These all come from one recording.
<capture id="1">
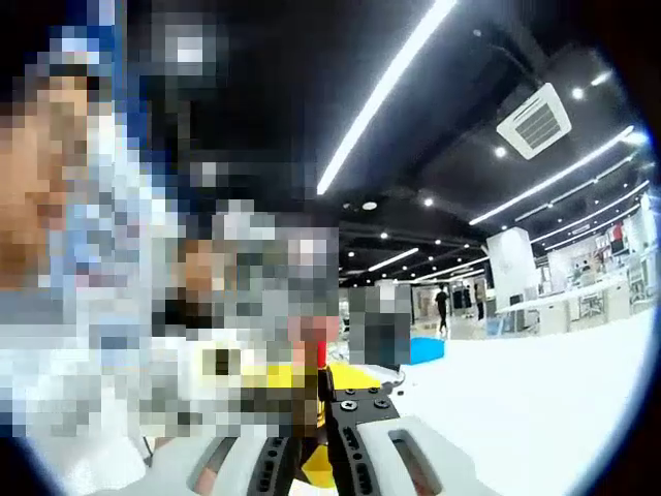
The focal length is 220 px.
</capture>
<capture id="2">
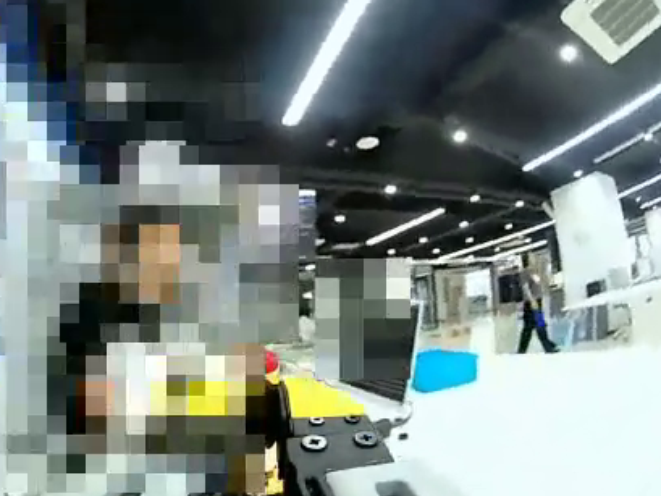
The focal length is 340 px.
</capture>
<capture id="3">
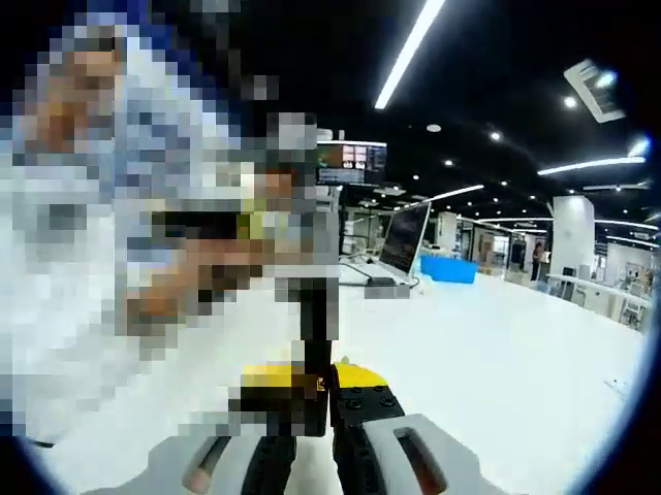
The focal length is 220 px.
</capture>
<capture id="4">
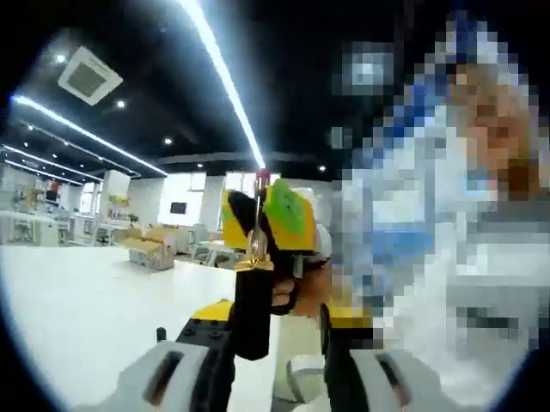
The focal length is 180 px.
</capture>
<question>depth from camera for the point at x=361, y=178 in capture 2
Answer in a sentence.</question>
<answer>Seen from the camera, the point at x=361, y=178 in capture 2 lies at a depth of 425.2 centimetres.</answer>
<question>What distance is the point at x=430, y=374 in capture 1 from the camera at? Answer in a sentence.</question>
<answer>The range from the camera to the point at x=430, y=374 in capture 1 is 65.6 centimetres.</answer>
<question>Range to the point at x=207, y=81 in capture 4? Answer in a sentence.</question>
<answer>Along the camera's viewing axis, the point at x=207, y=81 in capture 4 is 190.1 centimetres out.</answer>
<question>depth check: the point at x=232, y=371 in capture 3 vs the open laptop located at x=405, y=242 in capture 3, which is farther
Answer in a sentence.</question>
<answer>Between the point at x=232, y=371 in capture 3 and the open laptop located at x=405, y=242 in capture 3, the one lying at greater depth is the open laptop located at x=405, y=242 in capture 3.</answer>
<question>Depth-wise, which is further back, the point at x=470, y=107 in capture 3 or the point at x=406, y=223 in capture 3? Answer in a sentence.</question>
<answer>Comparing how far the point at x=470, y=107 in capture 3 and the point at x=406, y=223 in capture 3 are from the camera, the farther is the point at x=470, y=107 in capture 3.</answer>
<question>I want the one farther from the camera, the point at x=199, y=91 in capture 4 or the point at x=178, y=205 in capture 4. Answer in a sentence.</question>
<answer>Comparing the point at x=199, y=91 in capture 4 with the point at x=178, y=205 in capture 4, the object at greater depth is the point at x=178, y=205 in capture 4.</answer>
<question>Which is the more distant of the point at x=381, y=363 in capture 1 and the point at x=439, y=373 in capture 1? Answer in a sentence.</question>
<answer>As for the point at x=381, y=363 in capture 1 and the point at x=439, y=373 in capture 1, the farther away is the point at x=381, y=363 in capture 1.</answer>
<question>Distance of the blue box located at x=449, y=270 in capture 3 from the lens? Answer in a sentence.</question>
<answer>The image puts the blue box located at x=449, y=270 in capture 3 at a depth of 75.8 centimetres.</answer>
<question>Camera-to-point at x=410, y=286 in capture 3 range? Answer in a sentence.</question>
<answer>The point at x=410, y=286 in capture 3 is at a depth of 59.9 centimetres.</answer>
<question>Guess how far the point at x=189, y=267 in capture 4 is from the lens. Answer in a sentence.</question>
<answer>By my estimate, the point at x=189, y=267 in capture 4 is 84.2 centimetres from the camera.</answer>
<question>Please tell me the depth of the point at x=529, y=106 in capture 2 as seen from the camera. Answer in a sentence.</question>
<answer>The point at x=529, y=106 in capture 2 has a depth from the camera of 305.4 centimetres.</answer>
